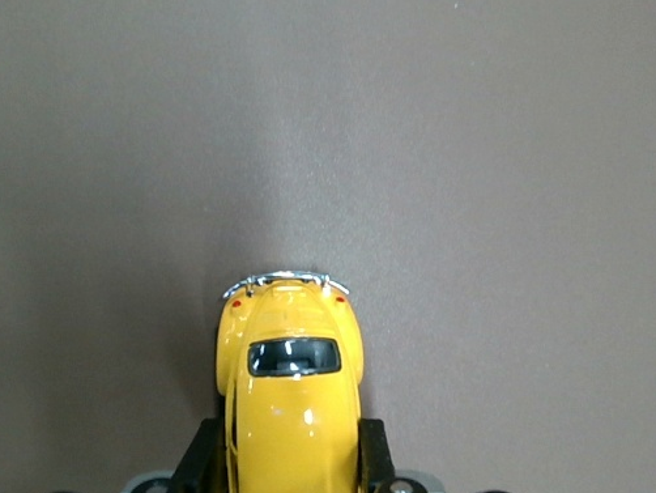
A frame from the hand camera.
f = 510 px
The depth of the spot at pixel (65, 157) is 156 millimeters.
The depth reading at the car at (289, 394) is 130 millimeters.
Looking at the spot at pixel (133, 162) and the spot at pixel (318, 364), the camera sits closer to the spot at pixel (318, 364).
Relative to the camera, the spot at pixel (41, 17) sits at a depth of 155 millimeters.
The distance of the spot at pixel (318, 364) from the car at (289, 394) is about 11 millimeters.
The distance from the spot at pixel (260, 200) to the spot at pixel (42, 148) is 69 millimeters.
